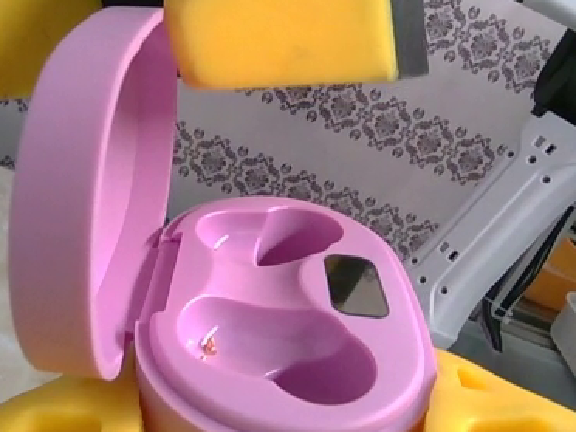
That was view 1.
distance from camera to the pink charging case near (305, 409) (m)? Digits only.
0.067

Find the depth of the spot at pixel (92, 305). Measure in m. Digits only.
0.064

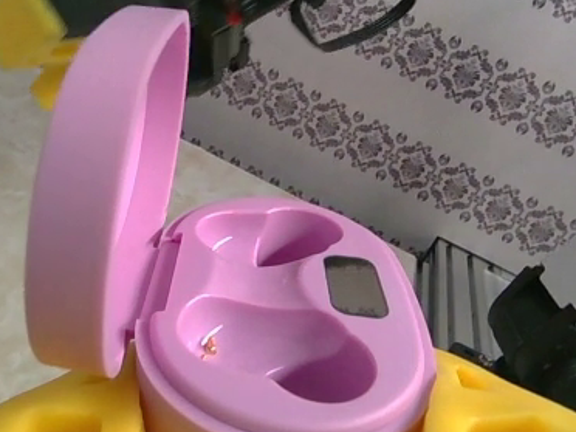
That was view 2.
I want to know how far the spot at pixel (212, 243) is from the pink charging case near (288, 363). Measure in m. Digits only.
0.028

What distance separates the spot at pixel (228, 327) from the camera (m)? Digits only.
0.081

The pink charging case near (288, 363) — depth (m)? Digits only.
0.080

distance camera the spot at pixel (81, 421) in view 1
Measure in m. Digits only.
0.071

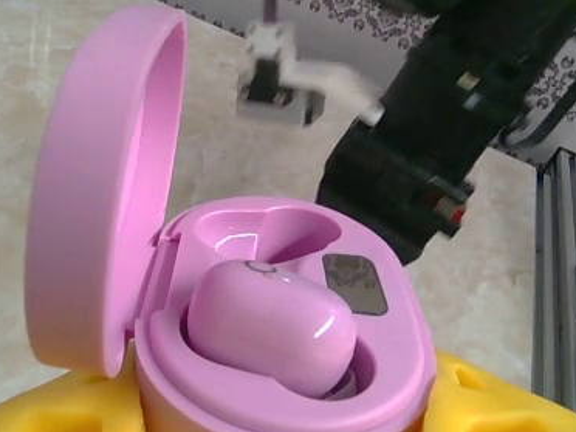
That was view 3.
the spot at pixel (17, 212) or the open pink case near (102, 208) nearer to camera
open pink case near (102, 208)

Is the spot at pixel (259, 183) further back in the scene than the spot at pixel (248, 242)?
Yes

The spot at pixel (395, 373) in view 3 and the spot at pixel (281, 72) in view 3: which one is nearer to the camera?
spot at pixel (395, 373) in view 3

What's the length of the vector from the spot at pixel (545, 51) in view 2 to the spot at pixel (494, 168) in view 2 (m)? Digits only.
0.148

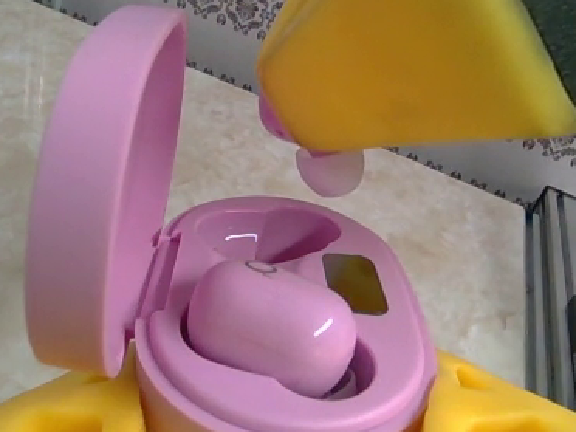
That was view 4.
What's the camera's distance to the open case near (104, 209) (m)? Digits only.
0.068

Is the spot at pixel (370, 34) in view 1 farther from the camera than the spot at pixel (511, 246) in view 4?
No

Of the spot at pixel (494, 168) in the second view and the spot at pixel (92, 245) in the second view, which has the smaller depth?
spot at pixel (92, 245) in the second view

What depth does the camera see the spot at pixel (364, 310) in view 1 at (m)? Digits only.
0.082

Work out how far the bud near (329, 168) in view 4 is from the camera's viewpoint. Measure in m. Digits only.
0.096

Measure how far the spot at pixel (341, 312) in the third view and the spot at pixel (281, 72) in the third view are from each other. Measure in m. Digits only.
0.233

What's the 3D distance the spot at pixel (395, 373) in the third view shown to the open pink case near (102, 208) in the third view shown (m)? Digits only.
0.039

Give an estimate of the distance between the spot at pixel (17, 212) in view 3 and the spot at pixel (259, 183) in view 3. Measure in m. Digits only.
0.192

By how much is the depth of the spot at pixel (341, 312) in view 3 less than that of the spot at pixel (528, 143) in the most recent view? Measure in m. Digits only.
0.652

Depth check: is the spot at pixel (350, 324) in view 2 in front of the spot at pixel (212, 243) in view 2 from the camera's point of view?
Yes

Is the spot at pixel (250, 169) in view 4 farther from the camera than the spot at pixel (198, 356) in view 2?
Yes

